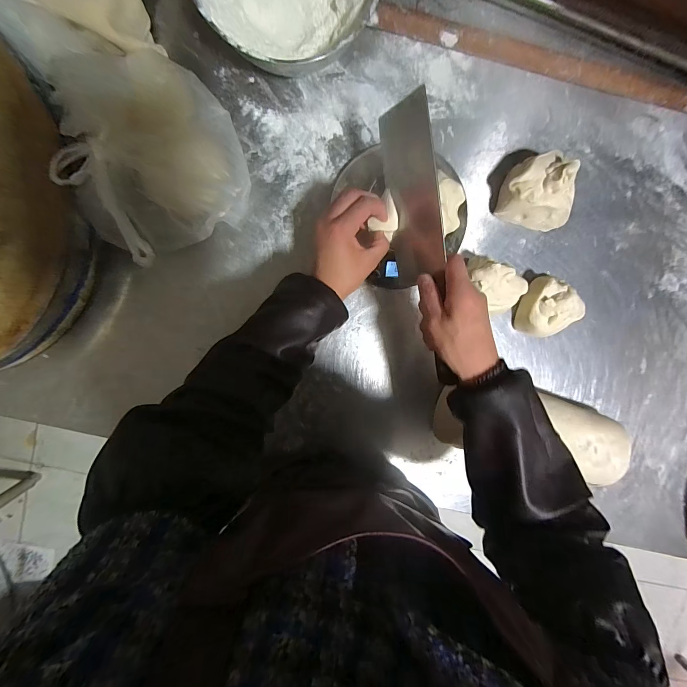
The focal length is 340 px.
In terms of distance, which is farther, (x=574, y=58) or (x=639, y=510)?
(x=639, y=510)

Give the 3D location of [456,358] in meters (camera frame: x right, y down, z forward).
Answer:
(0.113, 0.015, 0.336)

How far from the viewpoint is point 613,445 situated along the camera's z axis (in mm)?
491

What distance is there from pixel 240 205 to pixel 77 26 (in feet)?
0.788

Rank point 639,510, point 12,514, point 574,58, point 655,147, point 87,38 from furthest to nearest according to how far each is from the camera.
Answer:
point 12,514
point 639,510
point 655,147
point 574,58
point 87,38

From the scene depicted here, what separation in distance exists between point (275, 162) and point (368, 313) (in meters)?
0.245

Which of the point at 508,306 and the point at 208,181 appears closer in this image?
the point at 208,181

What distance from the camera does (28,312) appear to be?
0.369m

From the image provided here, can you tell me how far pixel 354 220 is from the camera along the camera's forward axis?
1.191 feet

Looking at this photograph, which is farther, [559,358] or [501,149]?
[559,358]

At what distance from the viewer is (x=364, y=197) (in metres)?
0.372

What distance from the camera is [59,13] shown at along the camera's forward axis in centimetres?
35.7

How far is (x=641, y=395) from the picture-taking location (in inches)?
22.04

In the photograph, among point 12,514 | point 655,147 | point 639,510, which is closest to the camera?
point 655,147

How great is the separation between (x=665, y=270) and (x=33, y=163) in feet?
2.767

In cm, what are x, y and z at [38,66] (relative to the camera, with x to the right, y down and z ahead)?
(-34.1, -31.0, 37.5)

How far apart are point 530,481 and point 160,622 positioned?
1.007ft

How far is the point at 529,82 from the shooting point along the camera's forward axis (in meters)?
0.457

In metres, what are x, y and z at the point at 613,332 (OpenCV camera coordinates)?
(0.429, -0.017, 0.535)

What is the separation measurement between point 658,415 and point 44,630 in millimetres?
788

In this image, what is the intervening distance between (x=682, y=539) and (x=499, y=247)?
63.8 centimetres

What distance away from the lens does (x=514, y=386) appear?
31.5cm

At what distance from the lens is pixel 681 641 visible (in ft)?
5.385
